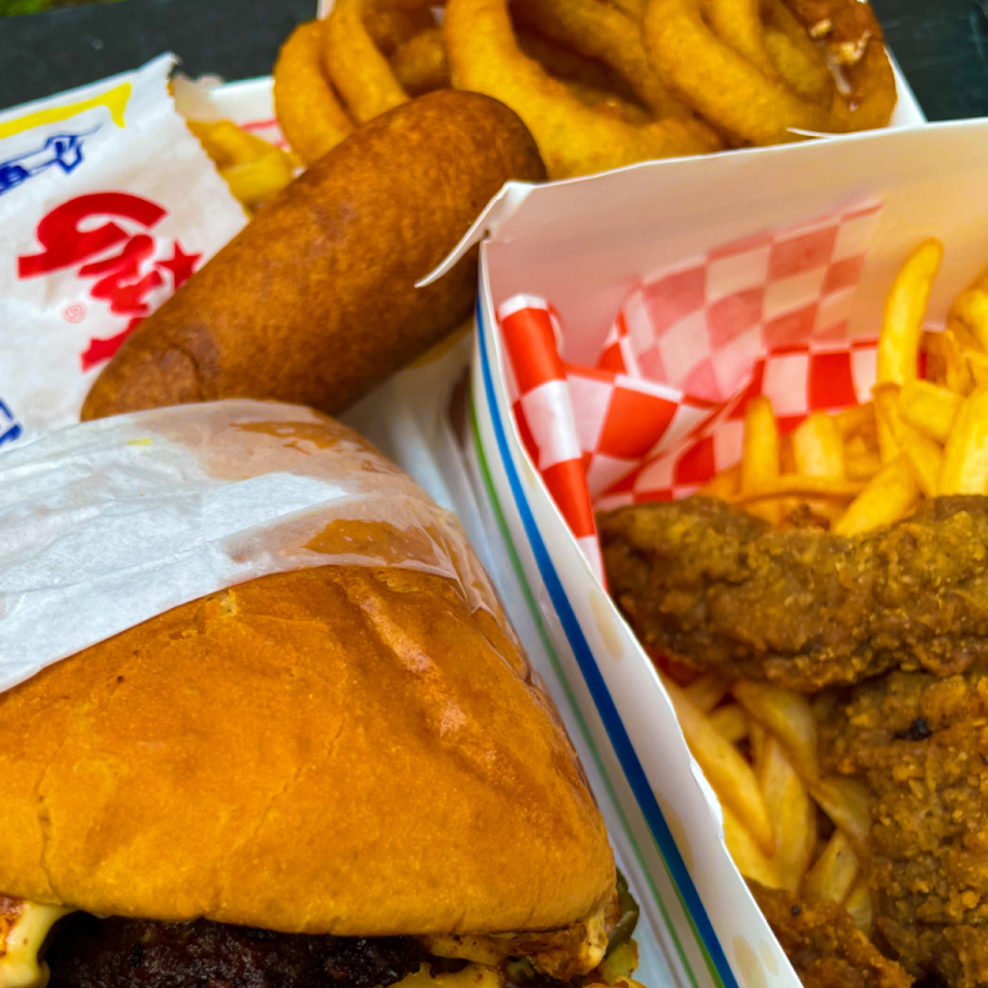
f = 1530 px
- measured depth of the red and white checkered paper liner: 34.6 cm
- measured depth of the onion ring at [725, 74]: 32.7 cm
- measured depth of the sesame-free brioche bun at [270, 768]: 22.8 cm
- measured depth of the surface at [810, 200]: 33.1 cm
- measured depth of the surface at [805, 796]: 31.0 cm
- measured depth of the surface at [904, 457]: 31.9 cm
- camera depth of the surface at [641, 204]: 31.8 cm
